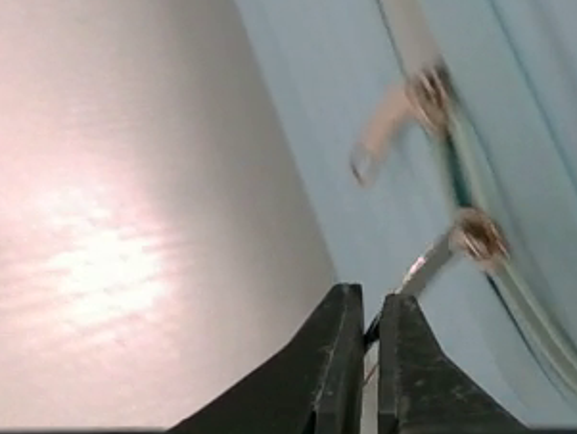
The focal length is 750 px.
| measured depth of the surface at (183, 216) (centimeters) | 27.7 |
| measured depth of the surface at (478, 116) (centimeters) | 16.5 |
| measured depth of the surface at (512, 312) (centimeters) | 17.5 |
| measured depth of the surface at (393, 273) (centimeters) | 21.9 |
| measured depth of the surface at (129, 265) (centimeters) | 26.5 |
